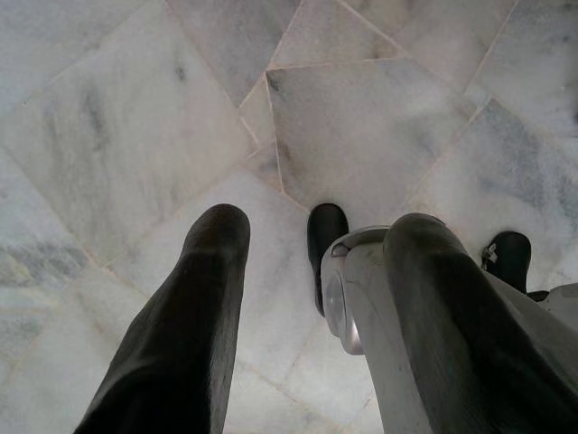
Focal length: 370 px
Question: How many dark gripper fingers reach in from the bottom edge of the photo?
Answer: Two.

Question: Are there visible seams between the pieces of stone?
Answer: Yes, there are.

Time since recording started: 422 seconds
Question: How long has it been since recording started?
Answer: It has been 422 seconds since recording started.

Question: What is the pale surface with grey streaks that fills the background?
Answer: A marble floor.

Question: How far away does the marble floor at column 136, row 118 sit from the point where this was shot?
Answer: approximately 636 millimetres

